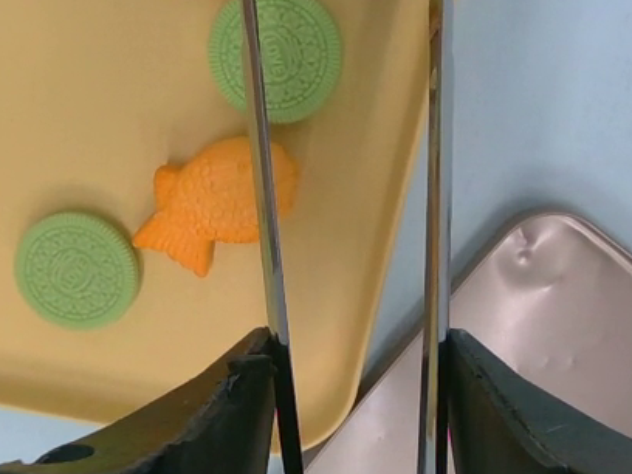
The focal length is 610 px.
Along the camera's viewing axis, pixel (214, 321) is 23.3 cm out.
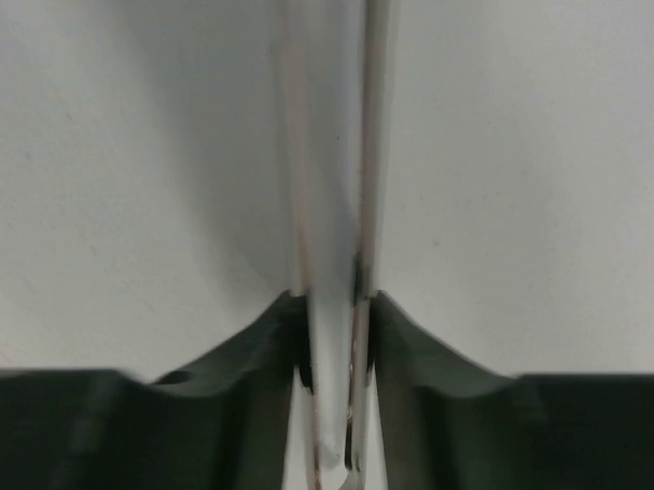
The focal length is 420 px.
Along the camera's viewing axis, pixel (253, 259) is 14.3 cm out.
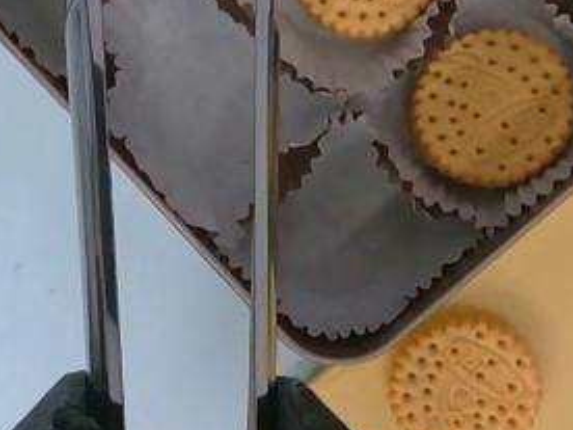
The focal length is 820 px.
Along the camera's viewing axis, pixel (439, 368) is 26.9 cm out.
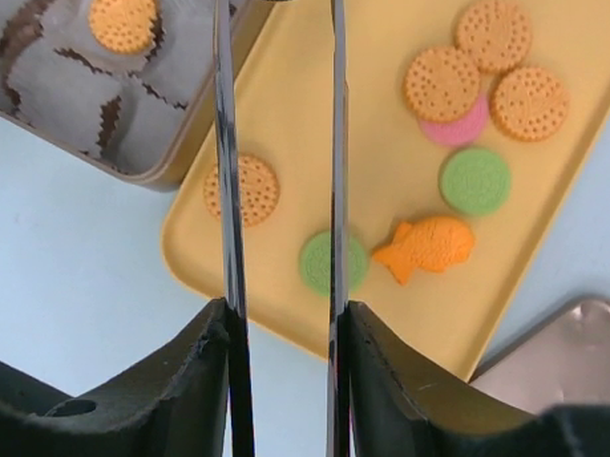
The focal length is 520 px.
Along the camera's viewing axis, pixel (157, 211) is 35.1 cm out.
